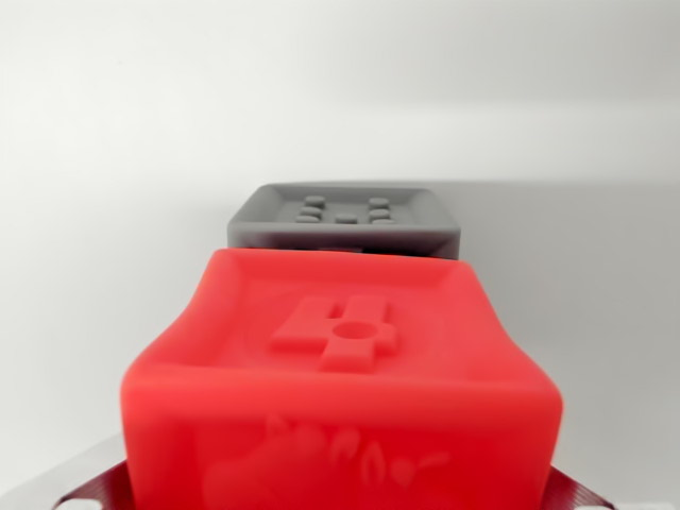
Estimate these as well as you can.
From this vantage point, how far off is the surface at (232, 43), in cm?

The depth is 15.9 cm.

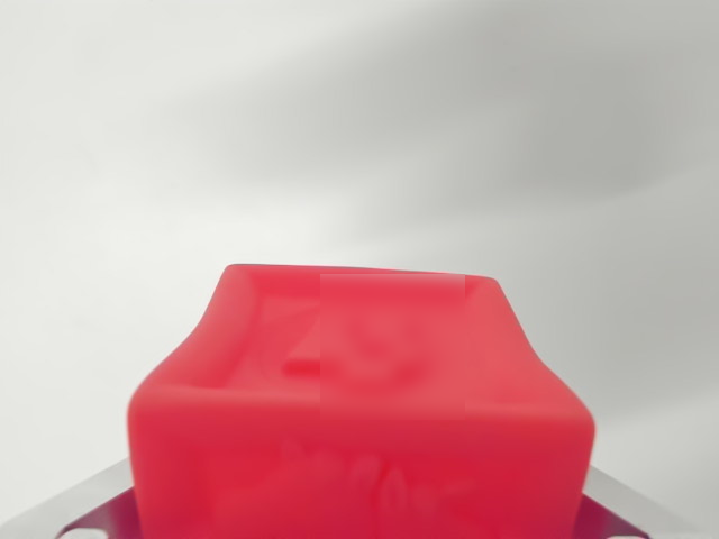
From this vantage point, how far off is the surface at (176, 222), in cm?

The depth is 25.9 cm.

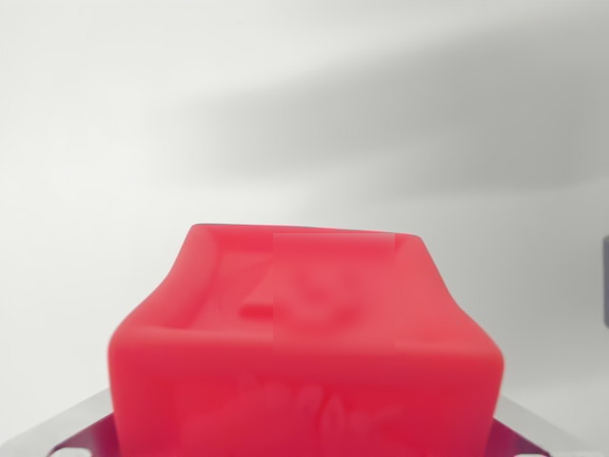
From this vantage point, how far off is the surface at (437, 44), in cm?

The depth is 23.6 cm.

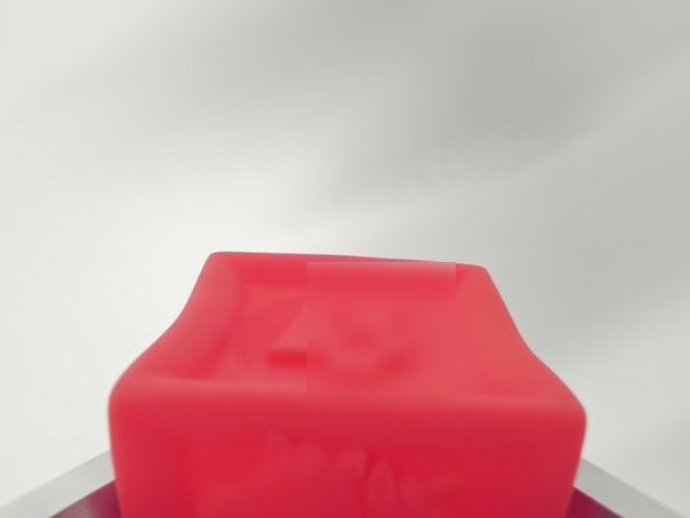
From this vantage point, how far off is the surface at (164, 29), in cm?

The depth is 23.7 cm.

